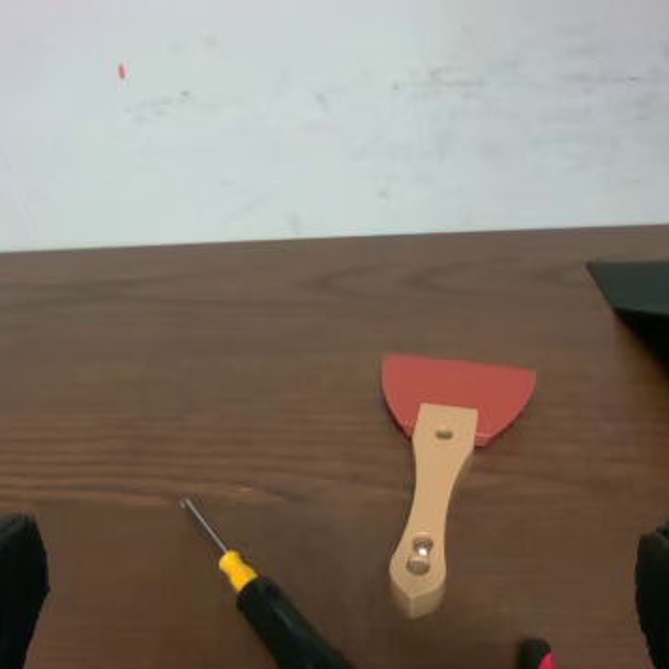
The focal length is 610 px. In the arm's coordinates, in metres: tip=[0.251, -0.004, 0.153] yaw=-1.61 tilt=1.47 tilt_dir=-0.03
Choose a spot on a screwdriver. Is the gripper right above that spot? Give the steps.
Screwdriver: at (293, 643)
Going straight down, the gripper lands: below the image
Gap right in the image ≈ -0.027 m
Gap up in the image ≈ 0.078 m
Image right, in the arm's axes = (cos(yaw), sin(yaw)) = (cos(-1.61), sin(-1.61)) = (-0.039, -0.999)
Image up, in the arm's axes = (-sin(yaw), cos(yaw)) = (0.999, -0.039)
Move = gap right × image right + gap up × image up = -0.027 × (-0.039, -0.999) + 0.078 × (0.999, -0.039) = (0.079, 0.024) m
New position = tip + move = (0.251, -0.004) + (0.079, 0.024) = (0.330, 0.020) m
Length of the move = √(0.079² + 0.024²) = 0.083 m
Lined up (within 0.02 m)? 0.083 ≥ 0.02, so no
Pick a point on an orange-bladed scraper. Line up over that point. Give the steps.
Orange-bladed scraper: at (456, 400)
Going straight down, the gripper lands: below the image
Gap right in the image ≈ 0.058 m
Gap up in the image ≈ 0.227 m
Image right, in the arm's axes = (cos(yaw), sin(yaw)) = (cos(-1.61), sin(-1.61)) = (-0.039, -0.999)
Image up, in the arm's axes = (-sin(yaw), cos(yaw)) = (0.999, -0.039)
Move = gap right × image right + gap up × image up = 0.058 × (-0.039, -0.999) + 0.227 × (0.999, -0.039) = (0.225, -0.067) m
New position = tip + move = (0.251, -0.004) + (0.225, -0.067) = (0.476, -0.071) m
Length of the move = √(0.225² + (-0.067)²) = 0.235 m
Lined up before moving (within 0.02 m)? 0.235 ≥ 0.02, so no
